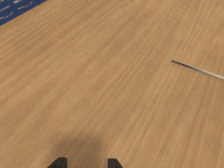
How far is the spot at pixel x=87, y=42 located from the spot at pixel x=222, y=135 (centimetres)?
17.9 centimetres
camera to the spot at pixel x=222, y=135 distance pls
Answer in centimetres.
18.8 centimetres
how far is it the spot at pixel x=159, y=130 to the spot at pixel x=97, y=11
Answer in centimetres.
21.1 centimetres
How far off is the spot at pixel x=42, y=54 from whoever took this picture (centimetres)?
24.1 centimetres
